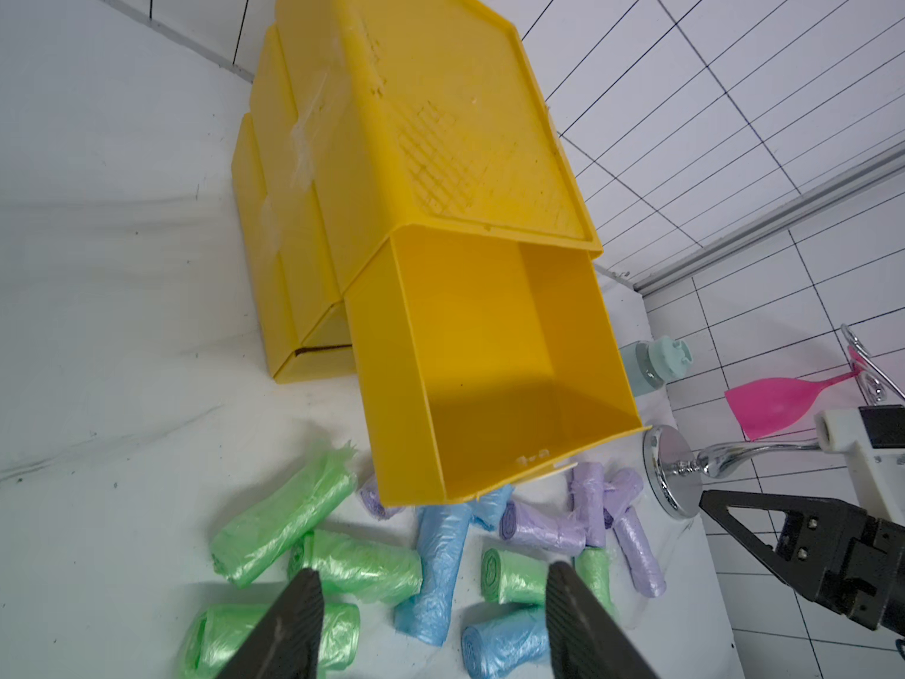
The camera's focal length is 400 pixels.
The approach depth from the fingertips to the light blue crinkly plastic roll @ (x=494, y=506) is about 0.230 meters.
The approach depth from the fingertips to the green roll @ (x=368, y=570) is about 0.141 meters.
For alignment with the light blue crinkly plastic roll @ (x=494, y=506), the direction of travel is right.
